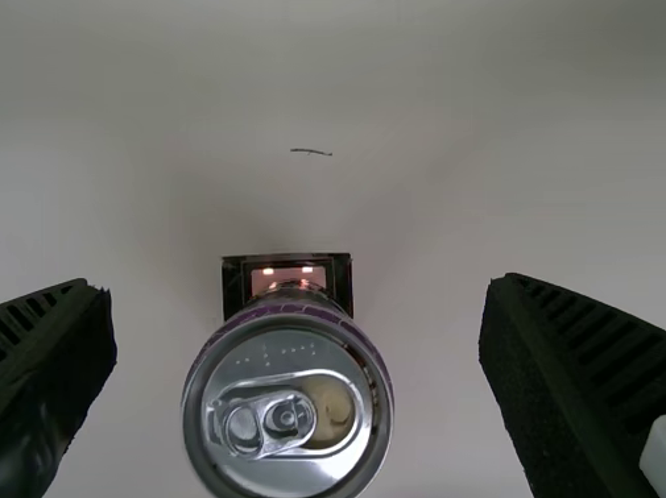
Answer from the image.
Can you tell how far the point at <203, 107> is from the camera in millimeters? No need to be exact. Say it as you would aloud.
two hundred seventy-eight millimetres

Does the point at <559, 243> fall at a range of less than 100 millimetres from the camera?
nope

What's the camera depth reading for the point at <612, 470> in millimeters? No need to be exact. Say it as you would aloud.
sixty-seven millimetres

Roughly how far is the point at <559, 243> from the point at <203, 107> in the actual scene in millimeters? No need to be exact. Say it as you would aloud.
two hundred fourteen millimetres

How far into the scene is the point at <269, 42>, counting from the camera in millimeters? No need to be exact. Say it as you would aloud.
two hundred eighty millimetres

